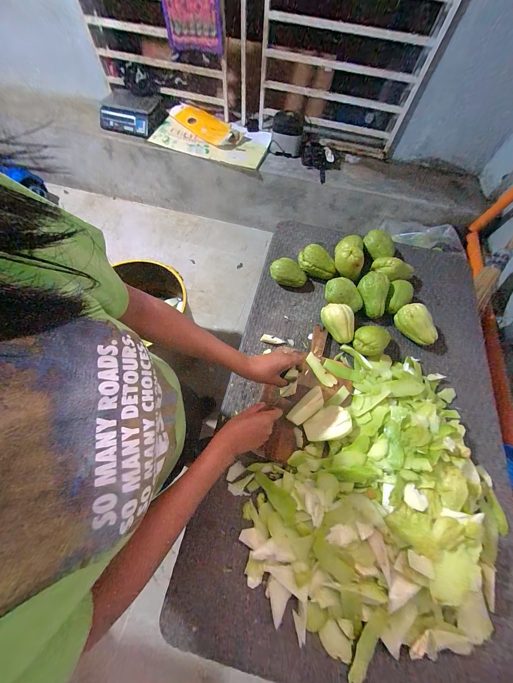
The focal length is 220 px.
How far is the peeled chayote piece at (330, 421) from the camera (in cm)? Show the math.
Edges: (303, 425), (352, 425)
Real size: about 11.8 cm
Size in pixels = 352 - 303 = 49 px
Depth = focal length * real size / size in pixels = 220 * 11.8 / 49 = 53.0 cm
